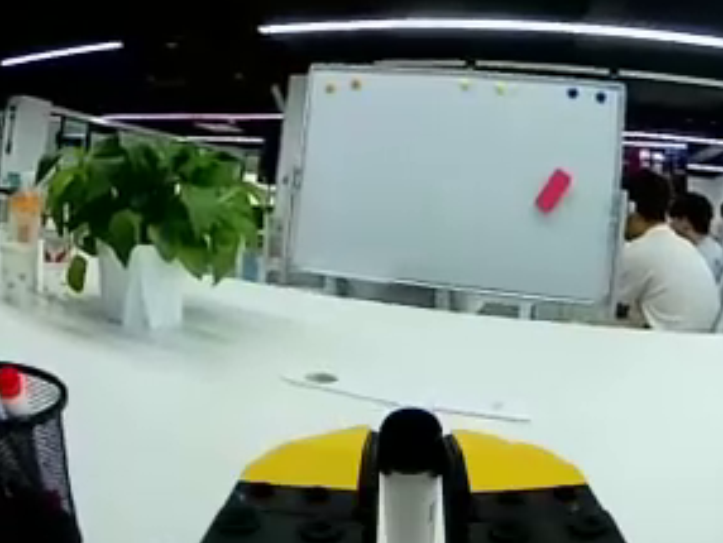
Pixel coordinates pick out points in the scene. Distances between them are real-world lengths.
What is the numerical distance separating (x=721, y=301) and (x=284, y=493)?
6.927 ft

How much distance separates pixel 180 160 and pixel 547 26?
373.6 centimetres

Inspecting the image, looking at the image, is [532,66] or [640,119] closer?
[532,66]

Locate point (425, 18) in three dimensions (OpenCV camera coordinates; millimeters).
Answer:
(498, -1969, 3820)

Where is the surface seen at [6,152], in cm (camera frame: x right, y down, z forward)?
(-366.4, -106.3, 448.4)

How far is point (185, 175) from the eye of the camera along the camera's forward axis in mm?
765

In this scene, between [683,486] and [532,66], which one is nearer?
[683,486]

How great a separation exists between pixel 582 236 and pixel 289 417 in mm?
1056

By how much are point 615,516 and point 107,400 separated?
46.3 centimetres

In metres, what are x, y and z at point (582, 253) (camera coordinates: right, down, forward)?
(0.580, -0.035, 1.321)

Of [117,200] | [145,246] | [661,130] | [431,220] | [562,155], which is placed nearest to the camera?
[117,200]

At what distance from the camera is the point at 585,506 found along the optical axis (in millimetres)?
77

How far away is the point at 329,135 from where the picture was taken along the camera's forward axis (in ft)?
4.870

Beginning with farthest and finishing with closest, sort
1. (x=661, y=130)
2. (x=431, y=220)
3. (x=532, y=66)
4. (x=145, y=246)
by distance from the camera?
(x=661, y=130)
(x=532, y=66)
(x=431, y=220)
(x=145, y=246)

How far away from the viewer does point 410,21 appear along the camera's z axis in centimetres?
385.3

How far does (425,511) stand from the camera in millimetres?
136

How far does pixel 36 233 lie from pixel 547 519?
0.978m

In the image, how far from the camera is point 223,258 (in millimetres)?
827

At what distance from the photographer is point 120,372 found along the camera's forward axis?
56.6cm

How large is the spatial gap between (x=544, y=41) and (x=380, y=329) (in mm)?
4026

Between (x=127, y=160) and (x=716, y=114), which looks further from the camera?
(x=716, y=114)

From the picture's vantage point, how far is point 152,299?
78.0 cm

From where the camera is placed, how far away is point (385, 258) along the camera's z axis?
4.865 feet
